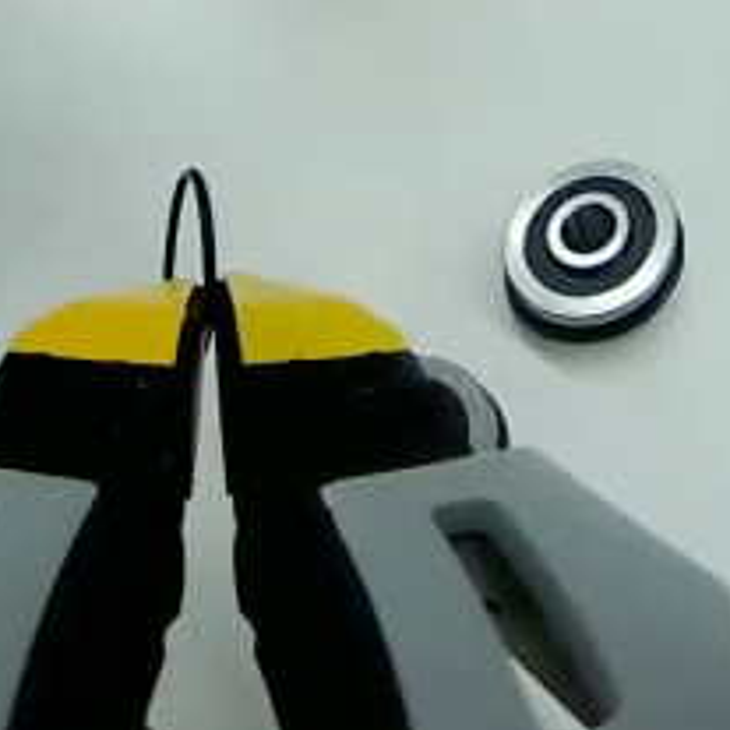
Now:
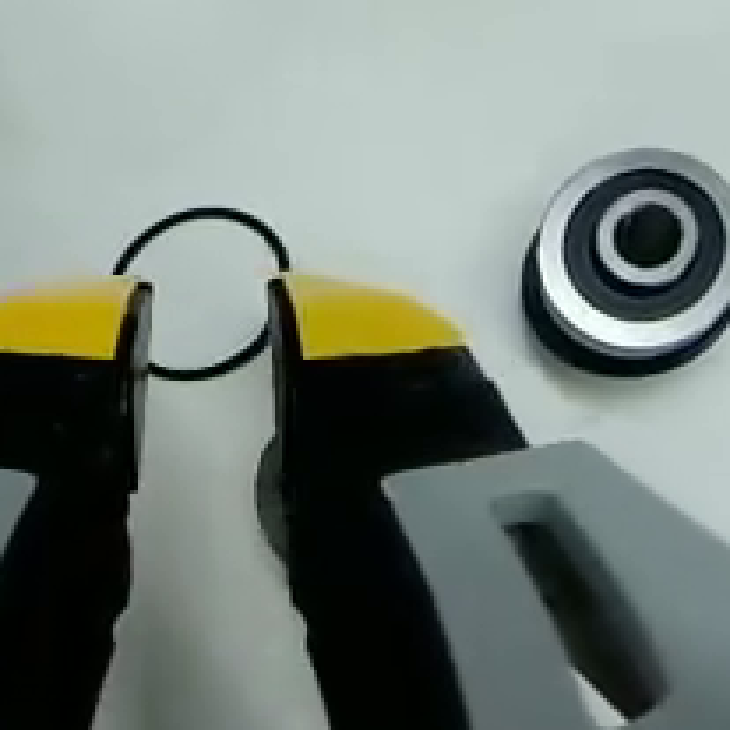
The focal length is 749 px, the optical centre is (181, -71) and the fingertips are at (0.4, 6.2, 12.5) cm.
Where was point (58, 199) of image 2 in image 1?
[141, 267]
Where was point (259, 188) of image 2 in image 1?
[291, 231]
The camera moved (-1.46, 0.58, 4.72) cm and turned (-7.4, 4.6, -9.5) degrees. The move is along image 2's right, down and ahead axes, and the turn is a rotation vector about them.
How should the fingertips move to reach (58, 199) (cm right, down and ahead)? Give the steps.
Match in image 1: (141, 267)
Lens distortion: too large to triangulate
Depth: about 18.9 cm
Right of the camera: about -3.3 cm
Down from the camera: about 7.2 cm
Offset = (right, down, depth) - fingertips = (-3.3, 7.2, 18.9) - (0.4, 6.2, 12.5) = (-3.7, 1.0, 6.4) cm
Between the fingers? no
